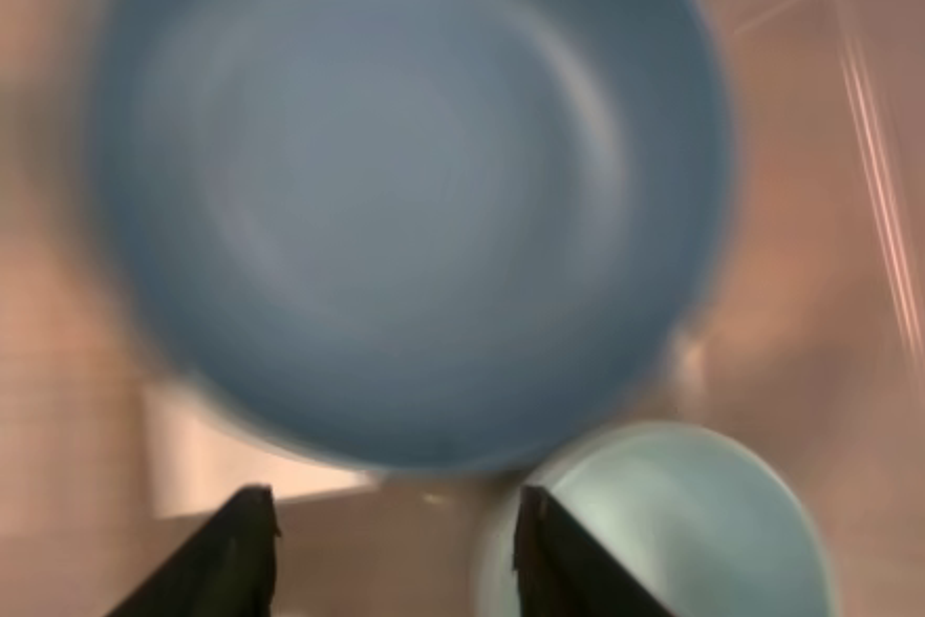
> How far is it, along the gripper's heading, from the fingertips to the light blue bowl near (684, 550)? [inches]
About 4.3 in.
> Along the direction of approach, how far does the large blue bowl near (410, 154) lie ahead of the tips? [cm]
I'd say 17.3 cm.
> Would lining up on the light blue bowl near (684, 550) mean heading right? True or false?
true
